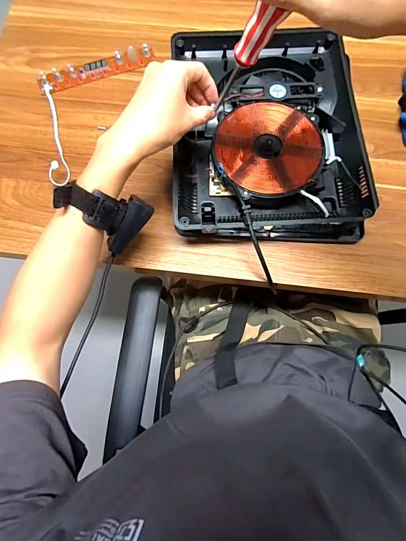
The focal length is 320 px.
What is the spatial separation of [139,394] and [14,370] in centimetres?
22.9

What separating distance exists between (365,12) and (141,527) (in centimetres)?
40.2

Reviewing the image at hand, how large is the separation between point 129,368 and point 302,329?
1.004 feet

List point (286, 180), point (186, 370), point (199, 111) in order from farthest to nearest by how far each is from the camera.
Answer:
point (186, 370) → point (286, 180) → point (199, 111)

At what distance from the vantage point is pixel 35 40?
583 mm

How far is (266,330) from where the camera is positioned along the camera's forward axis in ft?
1.853

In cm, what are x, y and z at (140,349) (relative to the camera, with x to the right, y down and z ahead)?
(-10.2, 12.9, 51.3)

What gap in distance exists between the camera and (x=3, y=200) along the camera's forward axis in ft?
1.620

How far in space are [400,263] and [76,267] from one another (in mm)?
440

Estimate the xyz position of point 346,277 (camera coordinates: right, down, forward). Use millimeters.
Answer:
(205, 10, 451)

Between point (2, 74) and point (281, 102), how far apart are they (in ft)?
1.574

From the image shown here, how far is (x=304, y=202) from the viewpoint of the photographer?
17.98 inches

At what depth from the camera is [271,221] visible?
0.462 meters

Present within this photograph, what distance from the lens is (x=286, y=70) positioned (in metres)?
0.502

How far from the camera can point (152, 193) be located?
1.603ft

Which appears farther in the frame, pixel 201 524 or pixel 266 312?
pixel 266 312

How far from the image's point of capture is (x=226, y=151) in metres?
0.449

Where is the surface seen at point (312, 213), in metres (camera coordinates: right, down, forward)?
(0.158, -0.081, 0.454)

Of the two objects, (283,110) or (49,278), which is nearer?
(49,278)

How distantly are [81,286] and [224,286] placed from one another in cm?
31.7

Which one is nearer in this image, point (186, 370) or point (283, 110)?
point (283, 110)

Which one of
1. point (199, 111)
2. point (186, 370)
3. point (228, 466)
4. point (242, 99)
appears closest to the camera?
point (228, 466)

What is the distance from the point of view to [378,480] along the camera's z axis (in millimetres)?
272
